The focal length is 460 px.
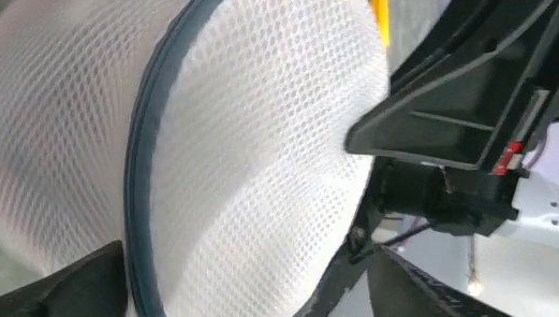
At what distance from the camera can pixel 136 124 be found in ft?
0.42

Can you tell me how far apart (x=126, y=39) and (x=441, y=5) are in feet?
2.03

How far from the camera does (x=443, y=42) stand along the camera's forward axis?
238 mm

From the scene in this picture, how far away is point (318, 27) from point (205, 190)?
7.7 cm

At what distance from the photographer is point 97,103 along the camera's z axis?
14.3 cm

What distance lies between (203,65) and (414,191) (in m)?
0.43

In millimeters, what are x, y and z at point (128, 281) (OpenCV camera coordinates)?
(-45, 37, 135)

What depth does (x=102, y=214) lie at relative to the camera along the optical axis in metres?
0.15

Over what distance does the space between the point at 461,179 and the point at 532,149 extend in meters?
0.23

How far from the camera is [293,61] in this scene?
0.17 metres

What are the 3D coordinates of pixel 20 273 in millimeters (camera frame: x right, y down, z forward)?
(-143, 63, 246)

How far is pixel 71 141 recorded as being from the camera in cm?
14.6

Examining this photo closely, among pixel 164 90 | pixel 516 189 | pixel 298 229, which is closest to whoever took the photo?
pixel 164 90

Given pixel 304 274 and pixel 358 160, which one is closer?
pixel 304 274

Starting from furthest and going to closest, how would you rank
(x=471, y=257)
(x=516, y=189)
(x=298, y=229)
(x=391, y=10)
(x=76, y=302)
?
(x=471, y=257) → (x=391, y=10) → (x=516, y=189) → (x=298, y=229) → (x=76, y=302)

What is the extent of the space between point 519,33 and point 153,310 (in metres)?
0.20

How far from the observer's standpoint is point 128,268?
0.13 metres

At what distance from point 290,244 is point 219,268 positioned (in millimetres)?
45

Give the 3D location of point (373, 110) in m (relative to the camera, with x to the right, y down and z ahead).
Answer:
(0.045, -0.023, 0.226)

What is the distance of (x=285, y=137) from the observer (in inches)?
7.13

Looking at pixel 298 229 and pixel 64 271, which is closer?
pixel 64 271

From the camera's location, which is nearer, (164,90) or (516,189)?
(164,90)

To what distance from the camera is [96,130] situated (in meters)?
0.14
